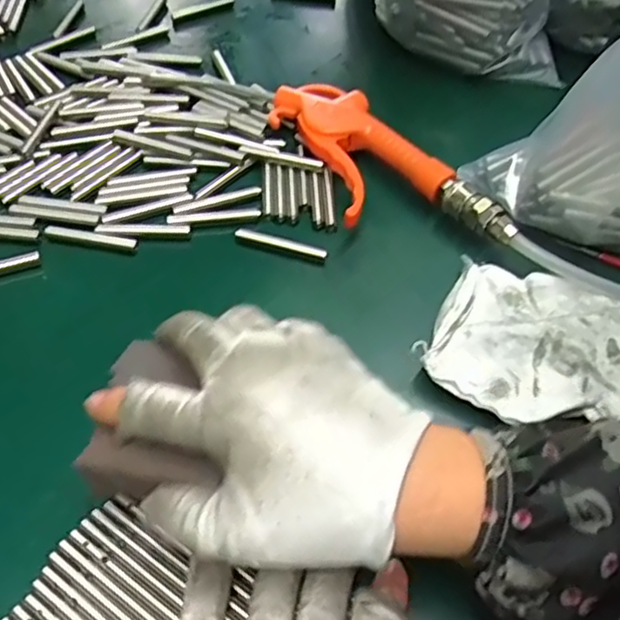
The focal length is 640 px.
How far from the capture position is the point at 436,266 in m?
0.401

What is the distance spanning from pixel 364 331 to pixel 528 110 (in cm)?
24.3

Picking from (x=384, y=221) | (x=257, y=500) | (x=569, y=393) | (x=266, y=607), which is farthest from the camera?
(x=384, y=221)

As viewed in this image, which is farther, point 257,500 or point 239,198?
point 239,198

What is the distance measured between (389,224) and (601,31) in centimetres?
25.7

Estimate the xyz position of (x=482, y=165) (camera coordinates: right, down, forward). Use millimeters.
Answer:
(117, -98, 435)

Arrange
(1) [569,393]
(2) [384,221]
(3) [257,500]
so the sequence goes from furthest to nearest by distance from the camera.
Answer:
1. (2) [384,221]
2. (1) [569,393]
3. (3) [257,500]

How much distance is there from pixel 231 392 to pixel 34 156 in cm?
27.9

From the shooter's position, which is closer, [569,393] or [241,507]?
[241,507]

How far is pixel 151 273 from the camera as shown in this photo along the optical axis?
0.392m

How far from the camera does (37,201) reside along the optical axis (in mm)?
411

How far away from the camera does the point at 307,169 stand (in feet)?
1.413

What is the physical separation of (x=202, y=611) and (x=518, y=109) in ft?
1.390

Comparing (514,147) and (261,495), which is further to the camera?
(514,147)

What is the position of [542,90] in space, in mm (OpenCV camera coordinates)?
(181, -170, 499)

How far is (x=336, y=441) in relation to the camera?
0.776ft

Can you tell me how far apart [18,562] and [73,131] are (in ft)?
0.951

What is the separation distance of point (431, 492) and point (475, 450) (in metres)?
0.029

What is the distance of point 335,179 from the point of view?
1.391ft

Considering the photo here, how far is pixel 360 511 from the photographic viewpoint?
0.225 metres

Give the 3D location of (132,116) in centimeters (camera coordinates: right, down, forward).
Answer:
(-12.5, -13.6, 45.2)

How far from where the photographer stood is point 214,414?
0.800 feet

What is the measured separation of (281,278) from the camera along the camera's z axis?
393mm
